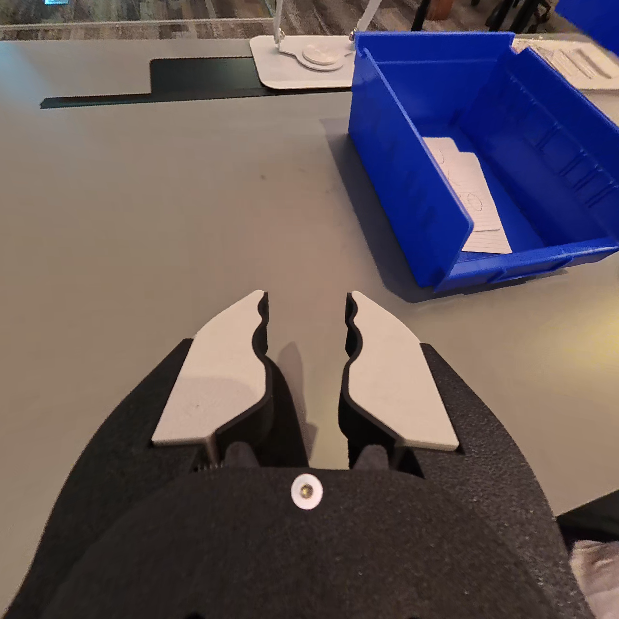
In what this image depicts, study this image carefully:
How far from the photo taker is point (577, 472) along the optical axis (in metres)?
0.22

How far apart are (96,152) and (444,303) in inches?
17.61

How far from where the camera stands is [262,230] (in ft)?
0.96

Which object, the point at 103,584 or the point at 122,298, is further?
the point at 122,298

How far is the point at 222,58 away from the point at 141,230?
0.37 meters

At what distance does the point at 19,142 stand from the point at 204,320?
33.8 centimetres

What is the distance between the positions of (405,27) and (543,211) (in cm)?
294.3

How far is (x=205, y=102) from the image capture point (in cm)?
38.0

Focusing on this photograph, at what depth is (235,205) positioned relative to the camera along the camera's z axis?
30.5cm

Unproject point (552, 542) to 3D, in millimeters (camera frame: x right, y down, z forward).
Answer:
(44, 42, 47)

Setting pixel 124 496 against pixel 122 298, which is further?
pixel 122 298

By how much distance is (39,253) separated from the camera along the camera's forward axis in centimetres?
25.7

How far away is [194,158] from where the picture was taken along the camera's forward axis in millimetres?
330

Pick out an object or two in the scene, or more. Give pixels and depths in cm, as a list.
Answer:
- black strip (201,80): 40.2 cm
- grey table (167,207): 29.4 cm
- paper sheet (576,63): 53.5 cm

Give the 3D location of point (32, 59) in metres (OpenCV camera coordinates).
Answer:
(-0.412, -0.373, 0.387)

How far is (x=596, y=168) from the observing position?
266 millimetres

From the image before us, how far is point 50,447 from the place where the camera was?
19.3 cm
